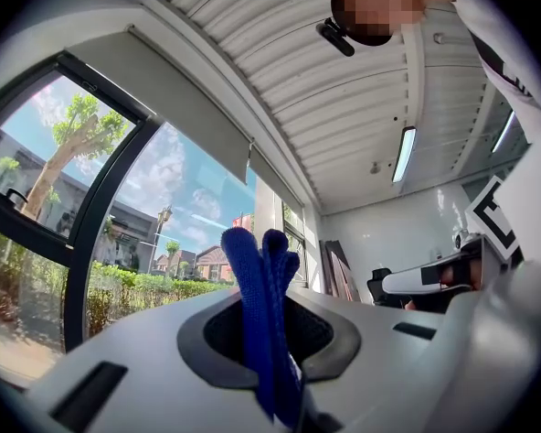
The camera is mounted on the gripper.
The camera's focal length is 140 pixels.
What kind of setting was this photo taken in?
indoors, beside large windows

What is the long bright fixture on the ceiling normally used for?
lighting the room

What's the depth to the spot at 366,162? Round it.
2.2 m

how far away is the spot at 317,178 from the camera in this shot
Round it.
2.6 m

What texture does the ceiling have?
ridged, corrugated panels

